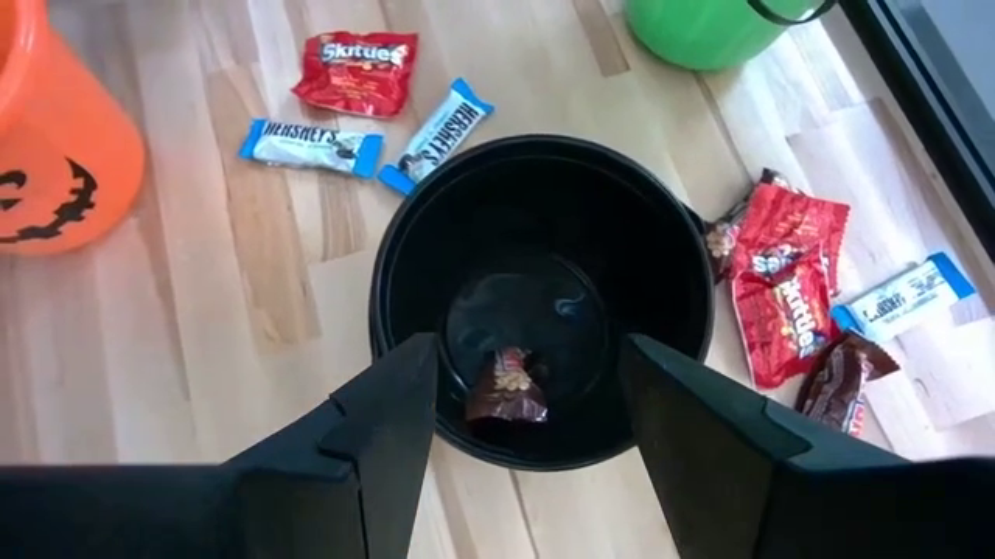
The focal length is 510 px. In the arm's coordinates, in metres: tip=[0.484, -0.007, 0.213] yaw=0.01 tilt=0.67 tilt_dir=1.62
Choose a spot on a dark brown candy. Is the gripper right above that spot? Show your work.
Dark brown candy: at (509, 387)
Going straight down, the gripper lands at: (525, 405)
Gap right in the picture ≈ -0.009 m
Gap up in the picture ≈ 0.009 m
Picture right, in the arm's axes = (cos(yaw), sin(yaw)) = (cos(0.01), sin(0.01)) = (1.000, 0.010)
Picture up, in the arm's axes = (-sin(yaw), cos(yaw)) = (-0.010, 1.000)
Move = gap right × picture right + gap up × picture up = -0.009 × (1.000, 0.010) + 0.009 × (-0.010, 1.000) = (-0.009, 0.009) m
Goal = tip + move = (0.484, -0.007) + (-0.009, 0.009) = (0.475, 0.002) m
Length of the move = √((-0.009)² + 0.009²) = 0.013 m
Lined up (within 0.02 m)? 0.013 < 0.02, so yes
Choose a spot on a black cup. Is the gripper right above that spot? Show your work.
Black cup: at (541, 295)
Going straight down, the gripper lands at: (525, 405)
Gap right in the picture ≈ 0.013 m
Gap up in the picture ≈ 0.074 m
Picture right, in the arm's axes = (cos(yaw), sin(yaw)) = (cos(0.01), sin(0.01)) = (1.000, 0.010)
Picture up, in the arm's axes = (-sin(yaw), cos(yaw)) = (-0.010, 1.000)
Move = gap right × picture right + gap up × picture up = 0.013 × (1.000, 0.010) + 0.074 × (-0.010, 1.000) = (0.012, 0.074) m
Goal = tip + move = (0.484, -0.007) + (0.012, 0.074) = (0.496, 0.067) m
Length of the move = √(0.012² + 0.074²) = 0.075 m
Lined up (within 0.02 m)? 0.075 ≥ 0.02, so no
